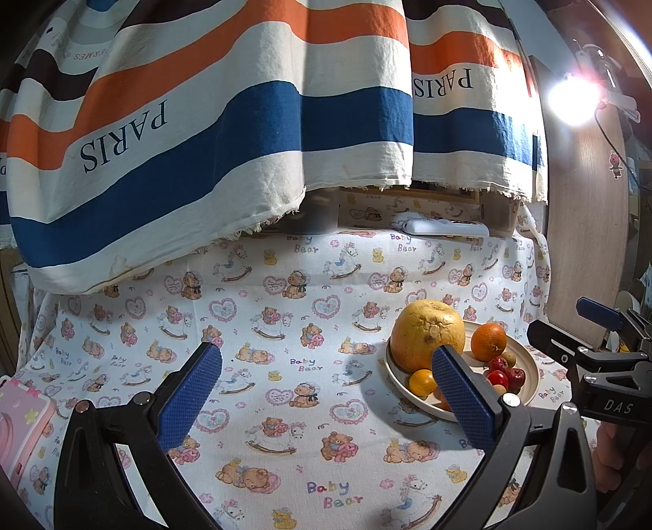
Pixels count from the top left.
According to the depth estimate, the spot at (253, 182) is 17.0 cm from the camera.
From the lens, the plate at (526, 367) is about 21.4 cm away.
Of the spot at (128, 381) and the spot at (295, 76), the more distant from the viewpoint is the spot at (128, 381).
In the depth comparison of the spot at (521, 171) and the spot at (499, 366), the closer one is the spot at (499, 366).
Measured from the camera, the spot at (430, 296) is 35.0 cm away.
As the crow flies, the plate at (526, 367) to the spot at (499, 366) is 4.8 cm.
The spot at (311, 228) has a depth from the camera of 30.6 cm.
